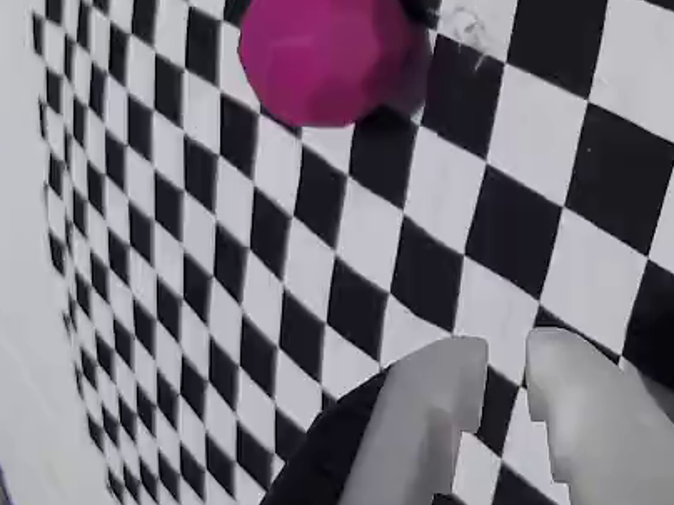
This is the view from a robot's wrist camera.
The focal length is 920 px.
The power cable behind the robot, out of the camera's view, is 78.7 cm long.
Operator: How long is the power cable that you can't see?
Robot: The power cable is 78.7 cm long.
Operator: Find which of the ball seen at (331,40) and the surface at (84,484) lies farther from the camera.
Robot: The surface at (84,484).
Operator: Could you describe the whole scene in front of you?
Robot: A black and white checkered surface fills most of the view, tilted at an angle, with a plain pale area along the left side. A bright magenta, roundish faceted object rests on the checks near the top. Two grey gripper fingers reach in from the bottom right, with a dark rounded shape beside them.
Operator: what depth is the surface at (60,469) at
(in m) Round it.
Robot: 0.53 meters.
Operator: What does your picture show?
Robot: It shows my grey gripper fingers over a black and white checkered surface with a magenta, ball-like object on it.
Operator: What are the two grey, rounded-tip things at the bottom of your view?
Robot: My gripper's fingers
